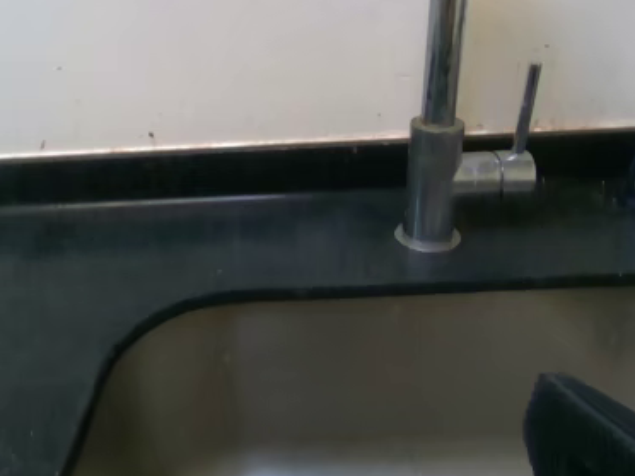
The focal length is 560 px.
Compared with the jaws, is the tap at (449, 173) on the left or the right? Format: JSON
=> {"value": "right"}
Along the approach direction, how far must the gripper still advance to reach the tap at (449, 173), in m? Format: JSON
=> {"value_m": 0.284}
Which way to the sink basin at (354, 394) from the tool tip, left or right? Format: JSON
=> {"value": "right"}
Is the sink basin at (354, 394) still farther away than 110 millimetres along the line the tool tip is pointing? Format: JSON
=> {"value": true}
